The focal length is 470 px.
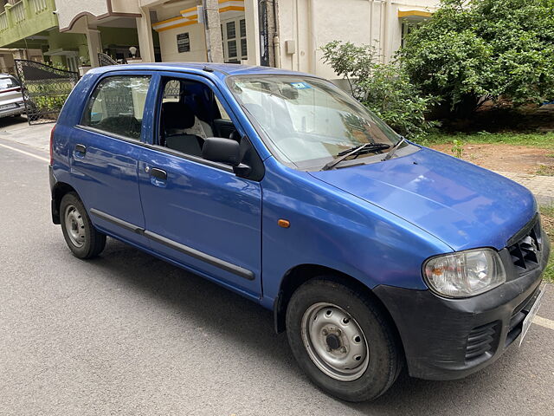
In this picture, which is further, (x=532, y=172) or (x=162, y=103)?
(x=532, y=172)

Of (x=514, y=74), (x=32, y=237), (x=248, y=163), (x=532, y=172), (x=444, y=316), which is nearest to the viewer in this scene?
(x=444, y=316)

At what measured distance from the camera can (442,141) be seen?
10.8m

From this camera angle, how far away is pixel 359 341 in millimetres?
2533

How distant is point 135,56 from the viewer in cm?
2056

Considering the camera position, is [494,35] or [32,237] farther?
[494,35]

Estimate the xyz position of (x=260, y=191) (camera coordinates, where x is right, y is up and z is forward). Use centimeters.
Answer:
(-10, 10, 281)

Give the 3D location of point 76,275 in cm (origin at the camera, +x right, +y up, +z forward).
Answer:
(-188, -63, 439)

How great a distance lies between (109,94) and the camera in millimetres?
4164

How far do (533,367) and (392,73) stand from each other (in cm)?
919

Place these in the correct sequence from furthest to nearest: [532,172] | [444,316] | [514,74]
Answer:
[514,74] > [532,172] > [444,316]

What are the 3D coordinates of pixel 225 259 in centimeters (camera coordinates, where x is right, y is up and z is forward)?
(-34, -34, 312)

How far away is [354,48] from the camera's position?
12.1m

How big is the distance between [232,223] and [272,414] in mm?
1149

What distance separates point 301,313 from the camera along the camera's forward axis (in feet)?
8.90

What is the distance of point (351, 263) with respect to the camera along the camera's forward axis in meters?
2.39

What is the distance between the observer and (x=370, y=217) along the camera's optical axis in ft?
7.77

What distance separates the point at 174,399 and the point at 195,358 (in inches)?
16.5

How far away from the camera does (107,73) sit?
166 inches

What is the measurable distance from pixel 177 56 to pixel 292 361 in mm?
15099

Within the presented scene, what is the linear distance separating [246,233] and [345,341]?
34.7 inches

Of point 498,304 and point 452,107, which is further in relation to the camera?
point 452,107

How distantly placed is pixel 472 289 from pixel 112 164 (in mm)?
2893
